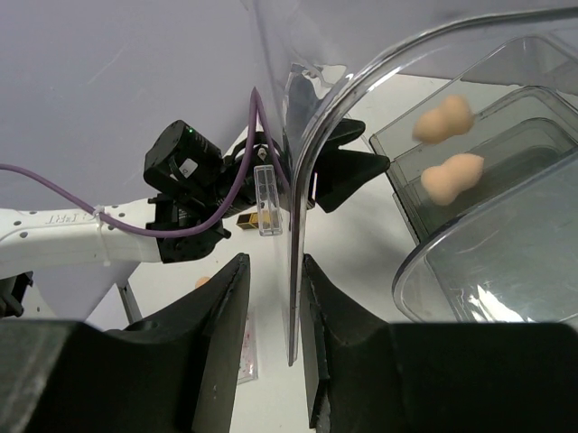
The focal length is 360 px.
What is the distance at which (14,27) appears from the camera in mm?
627

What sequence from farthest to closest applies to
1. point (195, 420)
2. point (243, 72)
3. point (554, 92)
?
1. point (243, 72)
2. point (554, 92)
3. point (195, 420)

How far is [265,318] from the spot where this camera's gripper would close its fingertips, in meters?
0.435

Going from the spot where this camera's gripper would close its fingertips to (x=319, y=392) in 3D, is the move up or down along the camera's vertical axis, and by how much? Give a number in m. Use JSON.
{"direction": "down", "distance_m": 0.017}

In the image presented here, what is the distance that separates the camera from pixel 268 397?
487 mm

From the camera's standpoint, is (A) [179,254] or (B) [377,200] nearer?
(A) [179,254]

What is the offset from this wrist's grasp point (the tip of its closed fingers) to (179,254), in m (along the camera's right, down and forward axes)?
(-0.122, 0.022, 0.263)

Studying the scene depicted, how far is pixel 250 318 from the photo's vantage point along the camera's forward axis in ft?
1.899

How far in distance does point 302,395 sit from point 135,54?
0.729 metres

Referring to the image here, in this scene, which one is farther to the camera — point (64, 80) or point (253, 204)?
point (64, 80)

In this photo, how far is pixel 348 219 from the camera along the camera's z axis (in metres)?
0.559

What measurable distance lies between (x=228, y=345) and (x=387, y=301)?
0.389m

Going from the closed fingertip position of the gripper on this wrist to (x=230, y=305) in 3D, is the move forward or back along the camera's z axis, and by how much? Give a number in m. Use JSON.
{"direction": "back", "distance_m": 0.051}

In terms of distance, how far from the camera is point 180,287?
0.735 metres

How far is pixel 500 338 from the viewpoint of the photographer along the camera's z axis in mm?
33

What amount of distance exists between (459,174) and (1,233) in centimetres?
42.8

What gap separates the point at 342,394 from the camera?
0.058 metres

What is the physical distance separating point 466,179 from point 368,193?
0.332m

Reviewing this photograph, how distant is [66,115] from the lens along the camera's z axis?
28.21 inches

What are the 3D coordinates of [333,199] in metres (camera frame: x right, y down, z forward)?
(0.041, -0.021, 0.330)

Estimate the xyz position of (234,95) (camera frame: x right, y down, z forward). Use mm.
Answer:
(-138, -319, 888)

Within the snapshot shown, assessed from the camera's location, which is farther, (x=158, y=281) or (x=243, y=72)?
(x=243, y=72)

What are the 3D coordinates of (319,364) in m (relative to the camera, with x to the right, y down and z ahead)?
(0.006, 0.028, 0.068)

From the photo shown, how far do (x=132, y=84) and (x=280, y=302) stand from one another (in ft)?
1.872

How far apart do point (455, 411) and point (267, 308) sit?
1.820ft

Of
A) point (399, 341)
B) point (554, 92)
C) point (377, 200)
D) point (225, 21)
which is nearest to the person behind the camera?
point (399, 341)

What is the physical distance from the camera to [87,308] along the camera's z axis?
898mm
